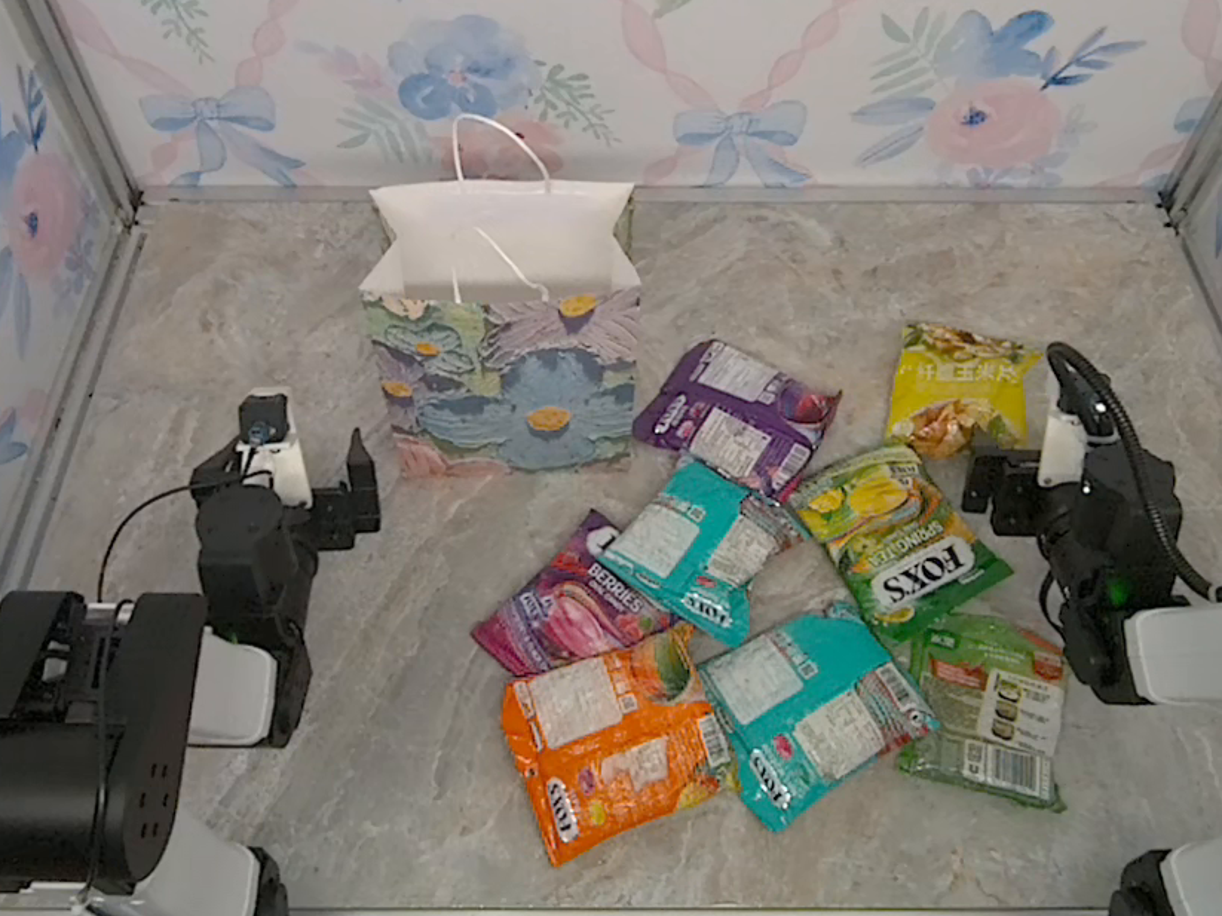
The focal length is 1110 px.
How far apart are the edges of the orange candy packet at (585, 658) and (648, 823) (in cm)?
12.5
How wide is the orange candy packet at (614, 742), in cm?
15.1
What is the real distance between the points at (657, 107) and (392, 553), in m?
0.54
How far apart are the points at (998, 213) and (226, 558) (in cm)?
89.8
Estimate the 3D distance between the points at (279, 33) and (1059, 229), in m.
0.85
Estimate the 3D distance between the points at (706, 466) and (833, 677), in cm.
21.0
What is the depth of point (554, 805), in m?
0.81
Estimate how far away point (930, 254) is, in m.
1.18
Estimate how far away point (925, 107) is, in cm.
118.7
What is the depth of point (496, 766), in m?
0.85
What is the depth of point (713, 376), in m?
1.05
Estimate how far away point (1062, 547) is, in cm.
80.4
